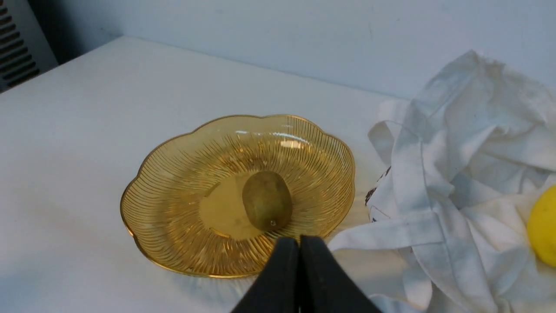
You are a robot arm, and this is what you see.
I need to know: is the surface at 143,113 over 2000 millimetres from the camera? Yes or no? No.
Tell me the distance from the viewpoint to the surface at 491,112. 42.1 centimetres.
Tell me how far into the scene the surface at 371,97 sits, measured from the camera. 63.6 centimetres.
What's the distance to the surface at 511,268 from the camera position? 31.7 centimetres.
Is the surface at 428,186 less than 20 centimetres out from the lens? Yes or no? No.
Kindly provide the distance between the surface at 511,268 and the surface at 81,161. 54.0 centimetres.
